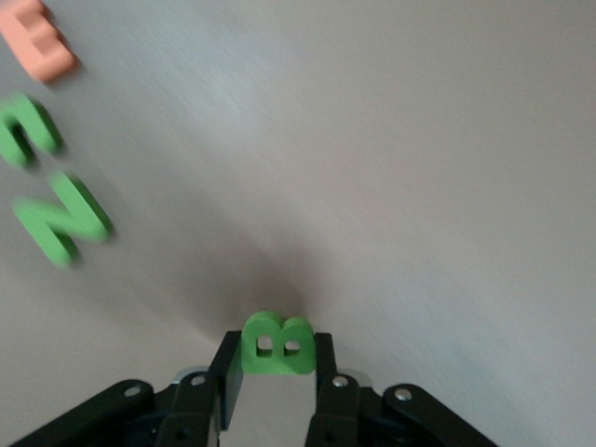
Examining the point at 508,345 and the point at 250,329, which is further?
the point at 508,345

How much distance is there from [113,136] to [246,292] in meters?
0.092

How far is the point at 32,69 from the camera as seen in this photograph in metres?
0.149

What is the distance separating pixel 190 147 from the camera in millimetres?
161

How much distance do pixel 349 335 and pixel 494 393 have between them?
79 millimetres

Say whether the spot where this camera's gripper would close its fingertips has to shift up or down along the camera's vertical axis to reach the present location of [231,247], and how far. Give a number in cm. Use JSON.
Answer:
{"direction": "up", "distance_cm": 5.3}

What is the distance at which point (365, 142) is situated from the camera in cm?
16.3

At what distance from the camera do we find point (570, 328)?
17.4 cm

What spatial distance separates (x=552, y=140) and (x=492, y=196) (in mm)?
38

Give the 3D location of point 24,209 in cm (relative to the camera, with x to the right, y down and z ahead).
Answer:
(-12.2, -0.8, 15.8)

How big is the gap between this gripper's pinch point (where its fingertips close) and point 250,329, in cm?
2.9

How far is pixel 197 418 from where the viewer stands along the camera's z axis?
0.301 feet

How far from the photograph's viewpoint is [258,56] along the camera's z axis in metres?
0.158

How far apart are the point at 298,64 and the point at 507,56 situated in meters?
0.094

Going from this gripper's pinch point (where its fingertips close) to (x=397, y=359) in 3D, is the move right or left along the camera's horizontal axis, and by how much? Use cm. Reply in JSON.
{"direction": "right", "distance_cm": 5.7}

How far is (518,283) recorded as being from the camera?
171 millimetres

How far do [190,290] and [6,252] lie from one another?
8.5 centimetres

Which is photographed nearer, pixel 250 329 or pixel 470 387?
pixel 250 329

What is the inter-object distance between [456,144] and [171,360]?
0.545ft

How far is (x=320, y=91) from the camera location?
16.0 centimetres

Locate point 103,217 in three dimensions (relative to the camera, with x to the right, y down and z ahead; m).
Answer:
(-0.087, -0.004, 0.159)

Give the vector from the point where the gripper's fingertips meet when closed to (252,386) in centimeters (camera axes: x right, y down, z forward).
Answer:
(-1.3, 1.4, 0.8)

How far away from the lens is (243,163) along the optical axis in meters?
0.162

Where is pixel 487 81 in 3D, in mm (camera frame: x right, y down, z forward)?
(84, -66, 162)
